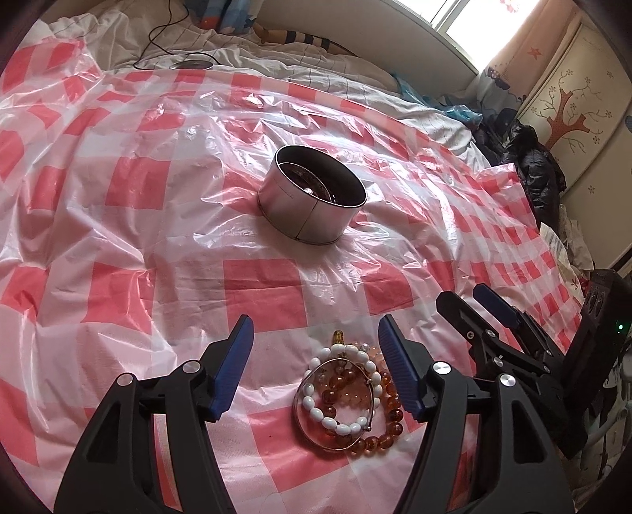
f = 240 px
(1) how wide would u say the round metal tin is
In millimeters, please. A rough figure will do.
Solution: To grasp the round metal tin, the gripper must open about 87 millimetres.
